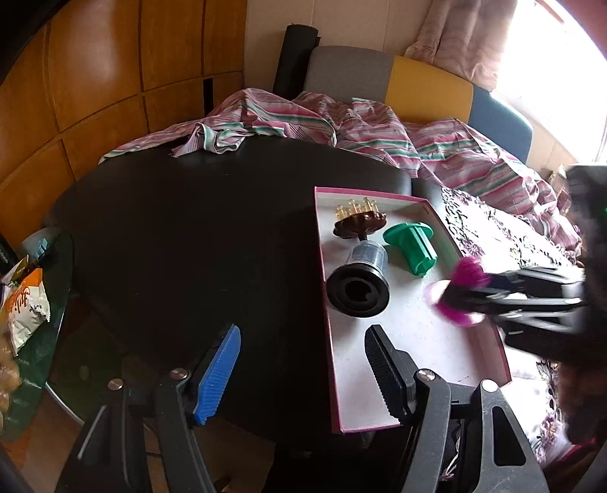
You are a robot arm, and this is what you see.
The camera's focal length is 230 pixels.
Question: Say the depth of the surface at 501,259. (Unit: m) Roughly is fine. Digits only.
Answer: 0.32

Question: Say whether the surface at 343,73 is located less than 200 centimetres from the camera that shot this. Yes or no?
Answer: yes

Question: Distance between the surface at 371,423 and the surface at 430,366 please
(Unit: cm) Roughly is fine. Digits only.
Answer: 8

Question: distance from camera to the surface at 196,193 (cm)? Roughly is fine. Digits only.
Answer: 36

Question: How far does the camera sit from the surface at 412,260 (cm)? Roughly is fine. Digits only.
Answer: 26

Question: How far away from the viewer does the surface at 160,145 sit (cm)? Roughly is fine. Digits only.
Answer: 52

